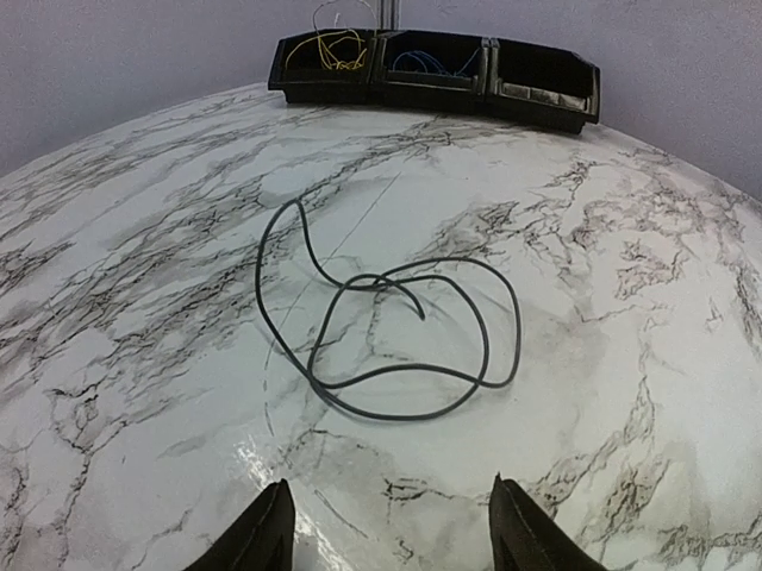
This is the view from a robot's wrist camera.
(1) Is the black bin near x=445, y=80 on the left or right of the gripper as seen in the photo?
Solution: right
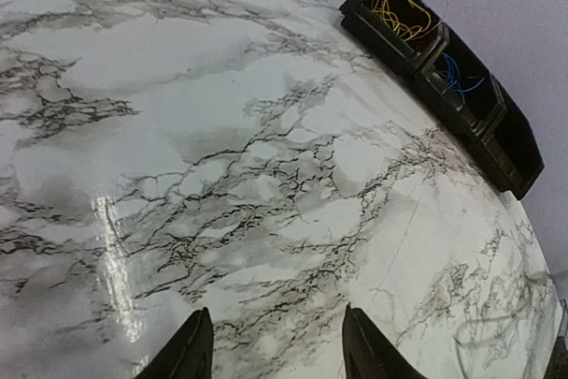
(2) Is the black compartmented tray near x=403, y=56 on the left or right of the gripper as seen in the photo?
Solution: right
